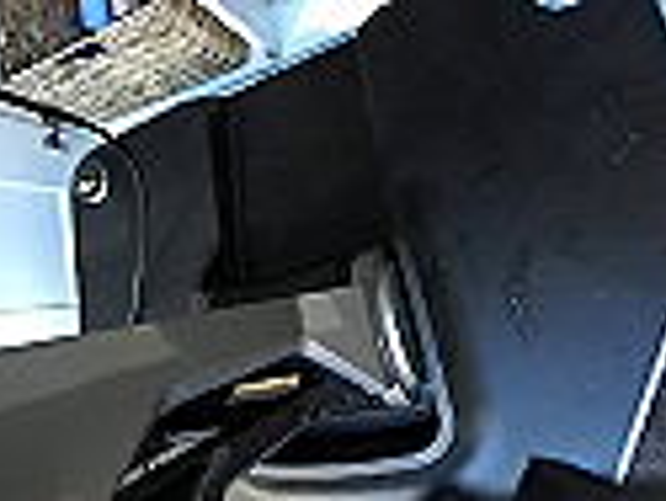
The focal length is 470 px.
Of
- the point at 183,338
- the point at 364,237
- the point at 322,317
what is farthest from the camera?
the point at 364,237

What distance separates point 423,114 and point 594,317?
0.718ft

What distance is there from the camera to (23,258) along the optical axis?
649 millimetres

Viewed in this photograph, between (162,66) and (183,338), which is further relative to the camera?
(162,66)

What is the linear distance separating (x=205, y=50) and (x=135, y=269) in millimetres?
329

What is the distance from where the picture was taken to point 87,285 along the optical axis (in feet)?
1.852

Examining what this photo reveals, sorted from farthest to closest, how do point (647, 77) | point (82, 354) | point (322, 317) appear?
point (647, 77) → point (322, 317) → point (82, 354)

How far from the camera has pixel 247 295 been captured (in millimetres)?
383

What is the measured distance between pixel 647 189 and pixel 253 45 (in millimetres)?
510

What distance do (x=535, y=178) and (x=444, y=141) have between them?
3.22 inches

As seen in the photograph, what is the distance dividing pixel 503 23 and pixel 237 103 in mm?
306

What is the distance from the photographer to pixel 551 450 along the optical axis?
354mm

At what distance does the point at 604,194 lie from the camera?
37.1 centimetres

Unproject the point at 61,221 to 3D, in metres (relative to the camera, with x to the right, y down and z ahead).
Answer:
(-0.438, -0.047, 0.716)

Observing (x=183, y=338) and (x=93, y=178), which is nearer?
(x=183, y=338)

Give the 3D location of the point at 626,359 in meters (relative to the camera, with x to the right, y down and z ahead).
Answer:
(0.208, 0.078, 0.348)

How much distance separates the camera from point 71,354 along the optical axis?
0.125m

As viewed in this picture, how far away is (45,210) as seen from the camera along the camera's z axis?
2.275 feet

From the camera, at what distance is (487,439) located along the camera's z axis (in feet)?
1.215

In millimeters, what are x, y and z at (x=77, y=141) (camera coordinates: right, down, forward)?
(-441, -189, 769)

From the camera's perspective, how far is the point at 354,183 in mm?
480

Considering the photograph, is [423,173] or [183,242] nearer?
[423,173]

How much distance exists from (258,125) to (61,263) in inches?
16.18
